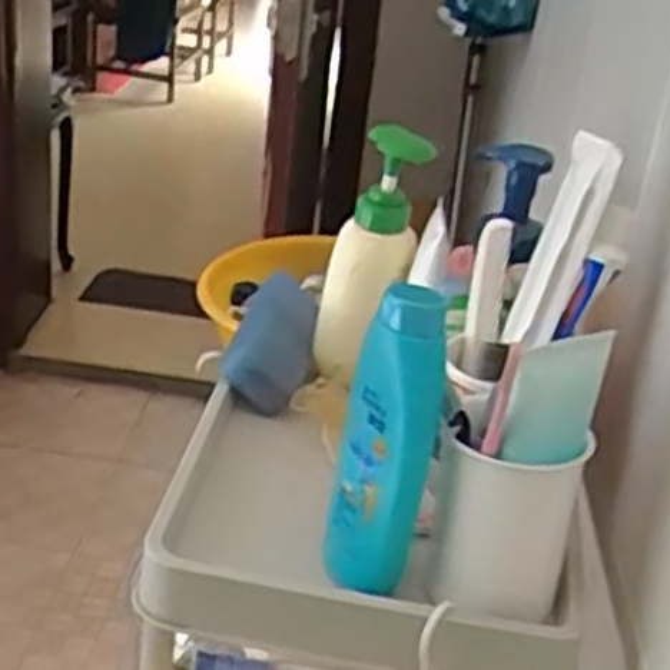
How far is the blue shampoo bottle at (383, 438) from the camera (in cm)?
54.9
